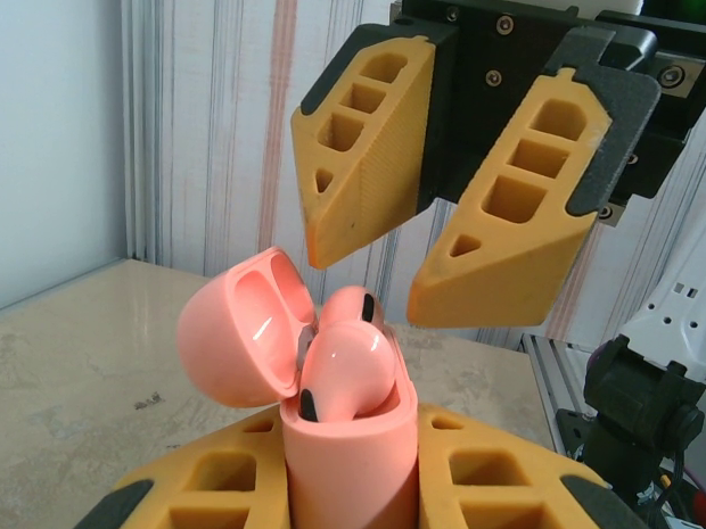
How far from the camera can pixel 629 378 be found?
0.40m

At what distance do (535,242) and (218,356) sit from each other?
0.204 feet

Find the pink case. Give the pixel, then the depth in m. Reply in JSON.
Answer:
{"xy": [351, 471], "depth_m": 0.060}

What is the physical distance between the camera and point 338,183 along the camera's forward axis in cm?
10.3

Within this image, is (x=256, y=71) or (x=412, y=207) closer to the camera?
(x=412, y=207)

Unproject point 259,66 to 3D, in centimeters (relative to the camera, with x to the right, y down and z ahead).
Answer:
(-15.4, -32.4, 71.9)

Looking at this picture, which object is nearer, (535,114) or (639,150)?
(535,114)

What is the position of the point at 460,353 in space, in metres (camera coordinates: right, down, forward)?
(0.160, 0.132, 0.660)

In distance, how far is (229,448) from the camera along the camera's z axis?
2.78 inches

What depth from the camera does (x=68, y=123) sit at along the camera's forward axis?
718 millimetres

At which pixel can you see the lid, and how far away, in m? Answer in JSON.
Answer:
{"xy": [234, 335], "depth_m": 0.067}

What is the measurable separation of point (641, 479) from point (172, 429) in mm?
453

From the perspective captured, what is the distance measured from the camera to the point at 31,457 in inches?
14.93

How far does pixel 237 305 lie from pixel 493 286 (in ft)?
0.17

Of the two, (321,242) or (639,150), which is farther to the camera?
(639,150)

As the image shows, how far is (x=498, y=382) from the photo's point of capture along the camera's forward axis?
0.60 metres

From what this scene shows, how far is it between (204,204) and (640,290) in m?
0.75

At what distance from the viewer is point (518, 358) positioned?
2.193 feet

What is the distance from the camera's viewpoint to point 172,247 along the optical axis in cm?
85.6
